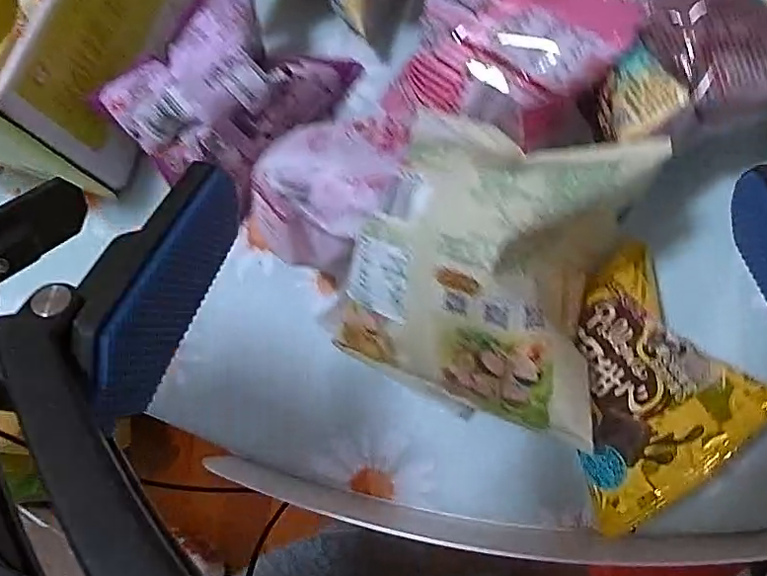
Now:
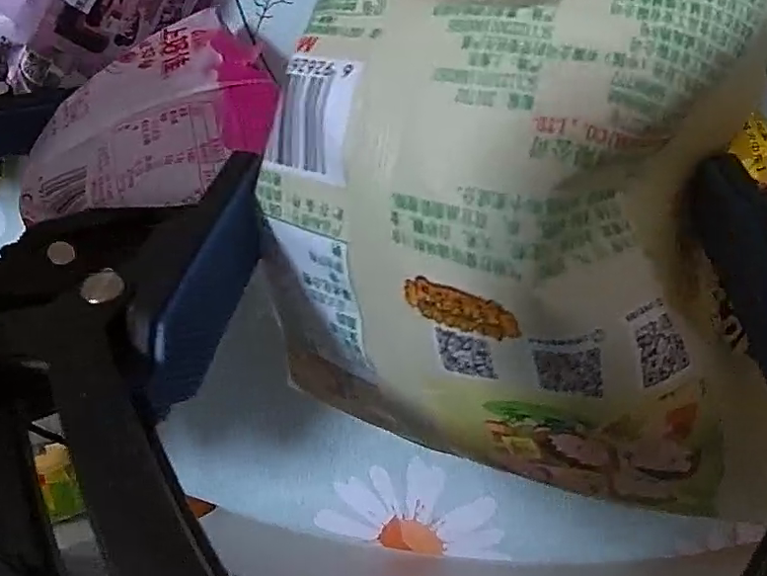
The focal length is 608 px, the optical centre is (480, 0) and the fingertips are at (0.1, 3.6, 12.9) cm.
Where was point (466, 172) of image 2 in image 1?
[474, 227]
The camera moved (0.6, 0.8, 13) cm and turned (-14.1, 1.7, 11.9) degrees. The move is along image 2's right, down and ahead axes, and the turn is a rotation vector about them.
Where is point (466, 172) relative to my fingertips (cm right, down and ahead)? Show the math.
Same point in image 1: (474, 227)
Lens distortion: too large to triangulate
Depth ≈ 7.6 cm
Right of the camera = (x − centre x) × depth / focal length = (466 − 480) × 7.6 / 608 = -0.2 cm
Down from the camera = (y − centre y) × depth / focal length = (172 − 0) × 7.6 / 608 = 2.1 cm
Offset = (right, down, depth) − fingertips = (-0.2, 2.1, 7.6) − (0.1, 3.6, 12.9) = (-0.3, -1.5, -5.3) cm
Between the fingers? no
